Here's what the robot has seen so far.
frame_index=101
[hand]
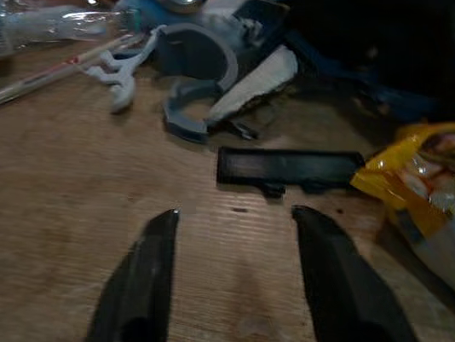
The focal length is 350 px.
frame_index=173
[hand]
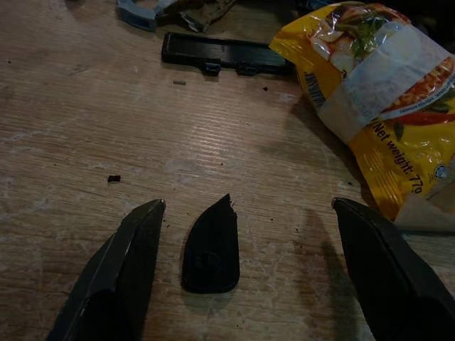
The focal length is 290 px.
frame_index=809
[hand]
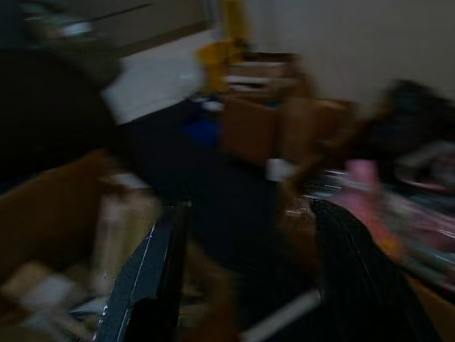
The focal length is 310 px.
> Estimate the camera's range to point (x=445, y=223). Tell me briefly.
Its depth is about 54.1 centimeters.
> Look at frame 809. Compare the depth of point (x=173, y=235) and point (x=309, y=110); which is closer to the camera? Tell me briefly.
Point (x=173, y=235) is in front.
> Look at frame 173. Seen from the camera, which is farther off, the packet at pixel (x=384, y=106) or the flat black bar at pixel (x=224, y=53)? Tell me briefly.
That's the flat black bar.
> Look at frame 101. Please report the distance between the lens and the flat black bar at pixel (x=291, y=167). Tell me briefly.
20.8 centimeters from the camera.
